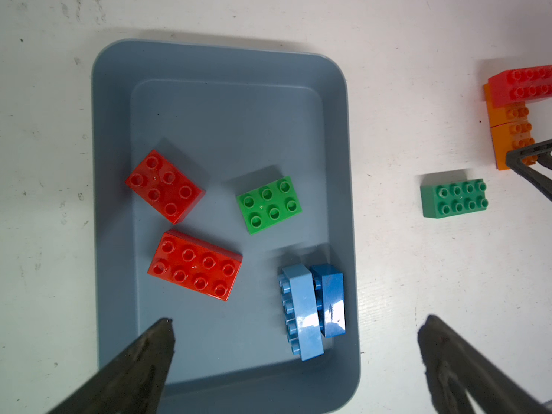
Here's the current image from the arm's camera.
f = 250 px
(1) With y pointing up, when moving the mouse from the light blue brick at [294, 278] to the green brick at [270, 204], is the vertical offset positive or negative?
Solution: positive
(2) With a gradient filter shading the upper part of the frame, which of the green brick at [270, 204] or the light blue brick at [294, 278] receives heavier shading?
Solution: the green brick
